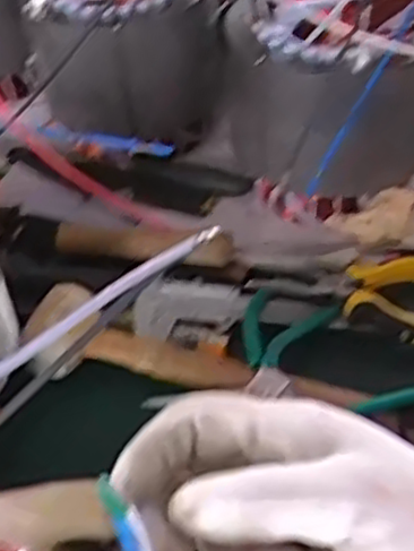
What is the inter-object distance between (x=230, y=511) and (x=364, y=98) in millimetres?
344

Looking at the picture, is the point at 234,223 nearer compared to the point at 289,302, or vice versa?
the point at 289,302

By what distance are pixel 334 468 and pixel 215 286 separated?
29.5 cm

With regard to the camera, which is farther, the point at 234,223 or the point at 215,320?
the point at 234,223

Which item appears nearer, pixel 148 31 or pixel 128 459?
pixel 128 459

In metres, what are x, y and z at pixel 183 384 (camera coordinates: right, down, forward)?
(-0.015, 0.068, 0.500)

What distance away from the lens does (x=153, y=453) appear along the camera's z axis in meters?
0.284

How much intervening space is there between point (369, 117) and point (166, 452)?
33.4 centimetres

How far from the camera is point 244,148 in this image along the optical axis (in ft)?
2.035

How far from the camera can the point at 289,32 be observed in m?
0.530

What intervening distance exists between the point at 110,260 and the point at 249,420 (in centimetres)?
31.1

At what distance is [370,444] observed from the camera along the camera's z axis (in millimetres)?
275

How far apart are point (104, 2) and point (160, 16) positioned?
5.4 centimetres

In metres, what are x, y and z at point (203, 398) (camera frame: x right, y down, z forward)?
(-0.001, 0.046, 0.299)

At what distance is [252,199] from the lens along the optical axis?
630 mm

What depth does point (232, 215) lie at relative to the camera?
638mm

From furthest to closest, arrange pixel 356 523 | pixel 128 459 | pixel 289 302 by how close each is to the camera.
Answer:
1. pixel 289 302
2. pixel 128 459
3. pixel 356 523

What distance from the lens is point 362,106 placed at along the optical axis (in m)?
0.537

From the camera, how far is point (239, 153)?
2.069 feet

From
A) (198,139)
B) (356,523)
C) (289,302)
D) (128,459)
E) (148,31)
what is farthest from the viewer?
(198,139)

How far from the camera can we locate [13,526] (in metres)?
0.421

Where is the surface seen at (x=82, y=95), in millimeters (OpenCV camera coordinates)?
(-102, -147, 656)

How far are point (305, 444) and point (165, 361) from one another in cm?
23.4
